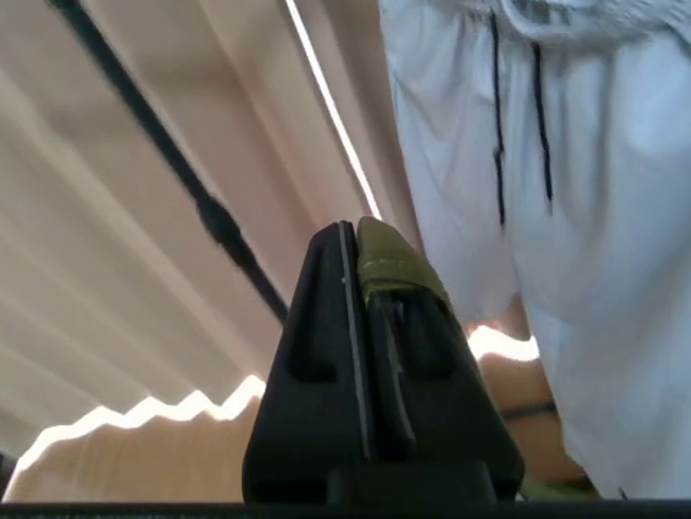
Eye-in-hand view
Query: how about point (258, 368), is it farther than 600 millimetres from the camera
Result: yes
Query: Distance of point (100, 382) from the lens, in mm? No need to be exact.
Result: Somewhere near 1237 millimetres.
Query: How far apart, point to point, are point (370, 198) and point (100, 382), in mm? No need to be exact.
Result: Estimated: 954 millimetres.
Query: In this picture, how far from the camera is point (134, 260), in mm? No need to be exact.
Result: That's 880 millimetres.
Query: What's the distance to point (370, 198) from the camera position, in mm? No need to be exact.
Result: 766 millimetres.
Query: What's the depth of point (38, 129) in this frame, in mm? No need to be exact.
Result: The depth is 662 millimetres.
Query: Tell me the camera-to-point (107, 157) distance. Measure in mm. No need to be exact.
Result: Around 706 millimetres.
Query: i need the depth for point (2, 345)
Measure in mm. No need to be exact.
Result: It's 1085 millimetres away.
